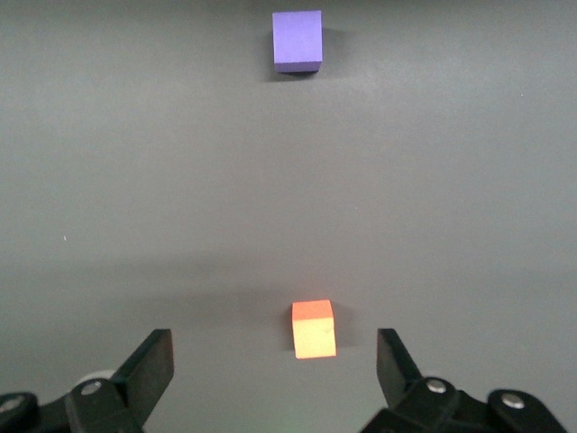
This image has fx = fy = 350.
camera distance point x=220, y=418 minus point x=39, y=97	10.3 cm
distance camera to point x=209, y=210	53.9 cm
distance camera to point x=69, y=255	55.9 cm
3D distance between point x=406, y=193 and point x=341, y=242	12.3 cm
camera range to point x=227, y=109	50.8 cm
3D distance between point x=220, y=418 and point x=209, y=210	37.3 cm
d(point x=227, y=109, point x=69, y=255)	34.7 cm
